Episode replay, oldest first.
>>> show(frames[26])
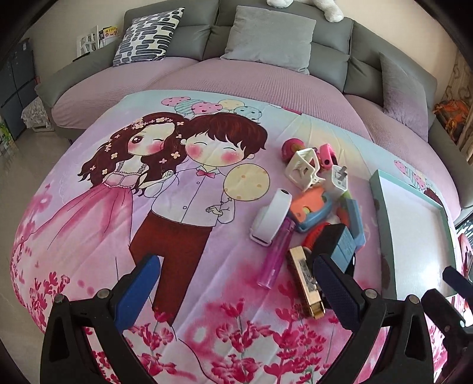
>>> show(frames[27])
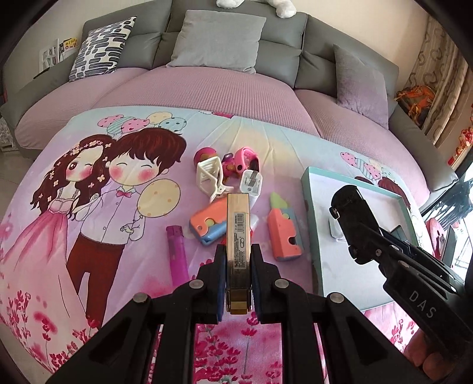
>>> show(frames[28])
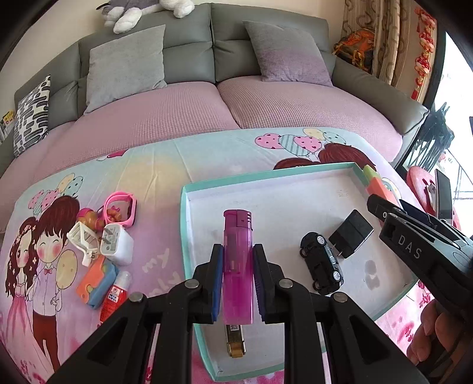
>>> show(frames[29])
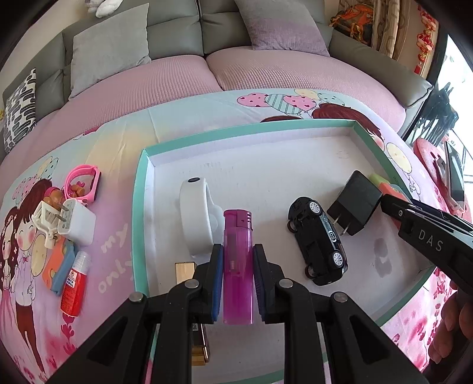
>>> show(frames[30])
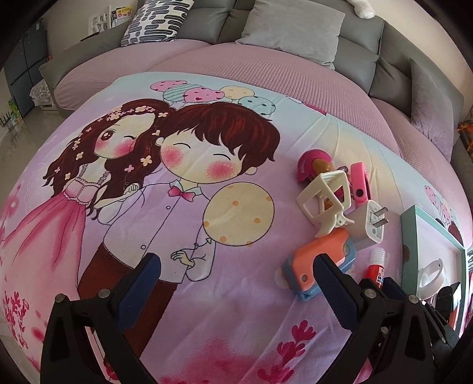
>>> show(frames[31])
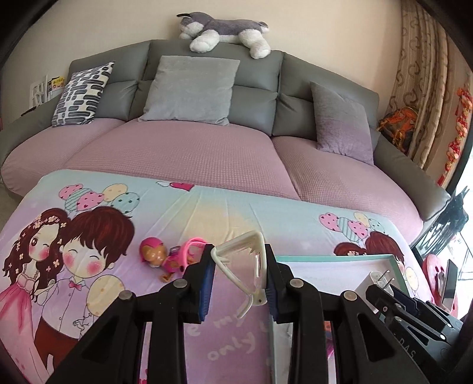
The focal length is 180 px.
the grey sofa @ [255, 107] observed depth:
82cm.
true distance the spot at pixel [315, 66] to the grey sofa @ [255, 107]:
53cm.
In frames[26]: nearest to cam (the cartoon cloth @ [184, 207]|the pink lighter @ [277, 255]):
The pink lighter.
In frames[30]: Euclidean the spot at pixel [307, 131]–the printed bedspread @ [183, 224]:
21cm.
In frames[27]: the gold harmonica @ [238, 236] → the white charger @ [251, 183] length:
13cm.
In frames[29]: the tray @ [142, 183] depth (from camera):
16cm.
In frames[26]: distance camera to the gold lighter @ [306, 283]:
16cm.
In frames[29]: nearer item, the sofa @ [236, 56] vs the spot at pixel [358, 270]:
The spot at pixel [358, 270].
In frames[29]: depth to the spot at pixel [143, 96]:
33cm.
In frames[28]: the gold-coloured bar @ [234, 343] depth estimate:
13cm.
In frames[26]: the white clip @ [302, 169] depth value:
23cm.
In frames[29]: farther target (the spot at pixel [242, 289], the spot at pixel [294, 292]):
The spot at pixel [242, 289].
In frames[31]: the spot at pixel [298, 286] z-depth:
7cm.
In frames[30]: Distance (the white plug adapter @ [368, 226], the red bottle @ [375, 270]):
5cm.
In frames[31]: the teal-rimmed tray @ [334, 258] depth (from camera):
25cm.
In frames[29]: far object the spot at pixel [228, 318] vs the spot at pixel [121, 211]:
The spot at pixel [121, 211].
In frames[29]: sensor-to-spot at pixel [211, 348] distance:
11cm.
